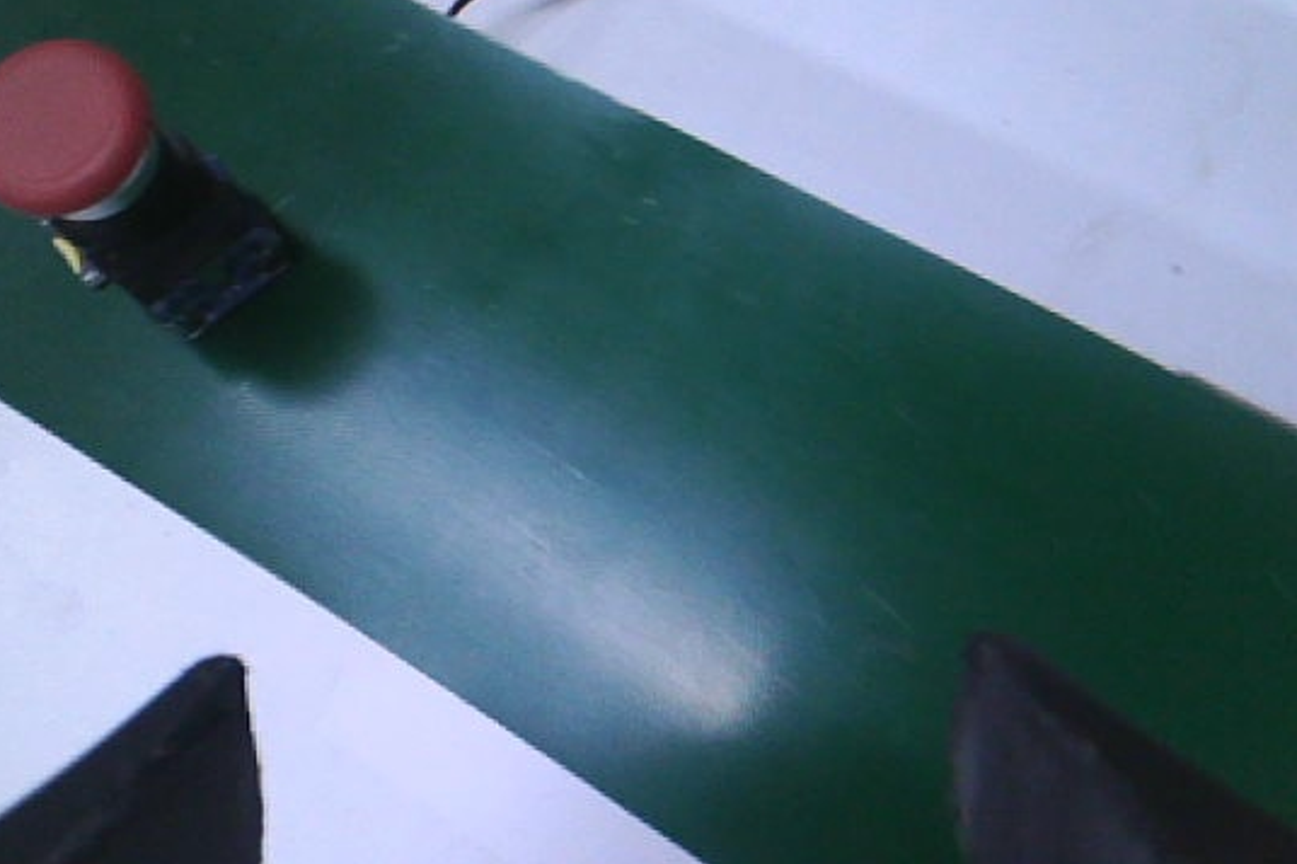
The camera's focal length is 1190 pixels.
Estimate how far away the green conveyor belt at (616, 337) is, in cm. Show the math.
True size ~ 14.4 cm
Edge pixels: (447, 684), (708, 149)
Size in pixels = sqrt((708 - 447)**2 + (684 - 149)**2) = 595 px
Distance = focal length * true size / size in pixels = 1190 * 14.4 / 595 = 28.8 cm
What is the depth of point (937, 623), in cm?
26.4
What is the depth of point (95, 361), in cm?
30.2
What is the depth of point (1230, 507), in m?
0.264
